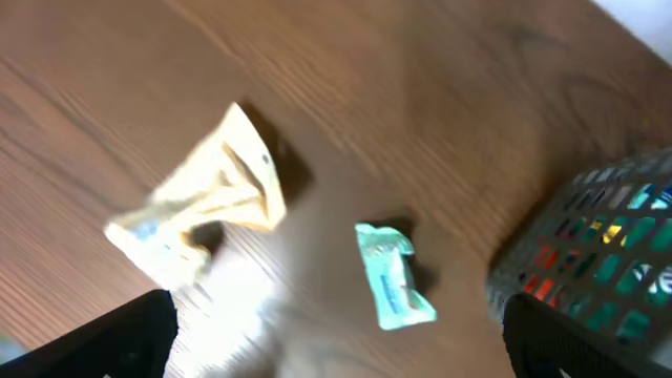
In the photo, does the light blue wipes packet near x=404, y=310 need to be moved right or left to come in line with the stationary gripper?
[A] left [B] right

A

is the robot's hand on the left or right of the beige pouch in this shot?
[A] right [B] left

A

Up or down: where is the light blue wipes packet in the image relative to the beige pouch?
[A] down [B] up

A

